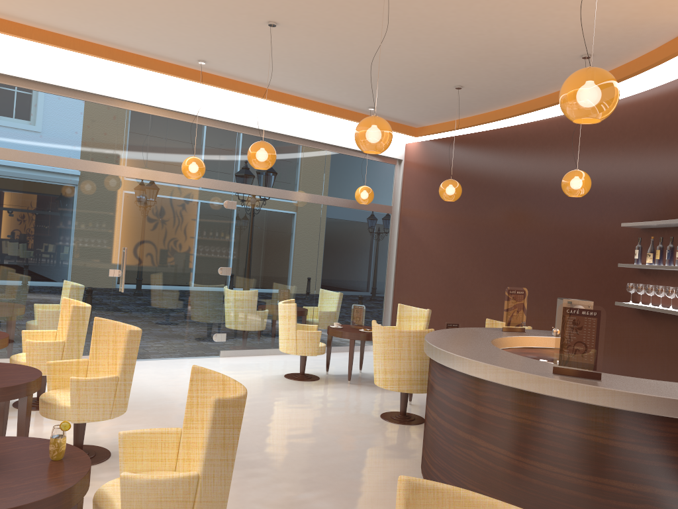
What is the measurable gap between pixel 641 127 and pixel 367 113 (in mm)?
4226

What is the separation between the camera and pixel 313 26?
6025 millimetres

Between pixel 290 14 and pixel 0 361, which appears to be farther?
pixel 0 361

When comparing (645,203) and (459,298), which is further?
(459,298)

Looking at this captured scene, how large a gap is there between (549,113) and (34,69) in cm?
672

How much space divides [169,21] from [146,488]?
16.9 feet

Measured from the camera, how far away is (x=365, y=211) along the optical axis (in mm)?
10368

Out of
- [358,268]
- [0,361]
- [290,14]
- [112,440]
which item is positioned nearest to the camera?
[112,440]

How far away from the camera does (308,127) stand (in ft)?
31.1

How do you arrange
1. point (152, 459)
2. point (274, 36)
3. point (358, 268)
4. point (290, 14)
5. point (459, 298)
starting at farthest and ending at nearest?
point (358, 268)
point (459, 298)
point (274, 36)
point (290, 14)
point (152, 459)

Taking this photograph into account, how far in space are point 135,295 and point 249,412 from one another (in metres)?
2.96

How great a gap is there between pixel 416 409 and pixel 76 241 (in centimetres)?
477

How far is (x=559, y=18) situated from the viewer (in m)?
5.37

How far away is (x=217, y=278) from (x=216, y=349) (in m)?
1.07

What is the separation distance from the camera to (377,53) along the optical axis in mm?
6676

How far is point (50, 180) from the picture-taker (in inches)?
290

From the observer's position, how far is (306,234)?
9660 mm

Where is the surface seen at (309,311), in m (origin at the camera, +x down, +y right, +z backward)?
(0.95, -0.49, -9.76)

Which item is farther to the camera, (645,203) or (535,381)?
(645,203)

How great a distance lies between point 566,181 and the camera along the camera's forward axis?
6.17 m

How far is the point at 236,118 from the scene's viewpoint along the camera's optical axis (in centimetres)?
873

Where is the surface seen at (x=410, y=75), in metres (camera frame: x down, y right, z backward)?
(-2.25, 0.90, -7.37)

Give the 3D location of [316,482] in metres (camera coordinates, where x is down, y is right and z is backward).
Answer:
(1.68, -0.16, -4.33)
